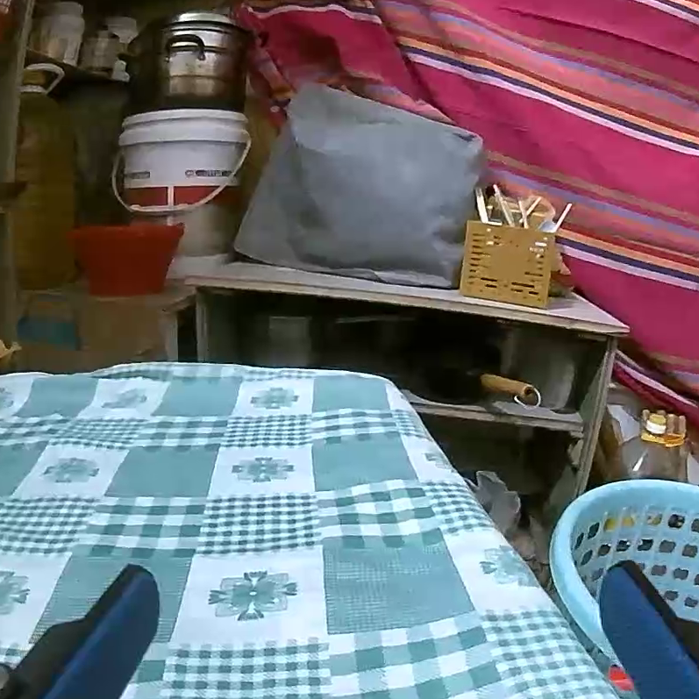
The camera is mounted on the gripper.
[request] Depth estimate for the basket at (x=508, y=265), please. Use centimetres.
[reply] 87.4 centimetres.
[request] How wide is the basket at (x=508, y=265) from the gripper's point of view (centimetres)?
[reply] 15.4 centimetres.
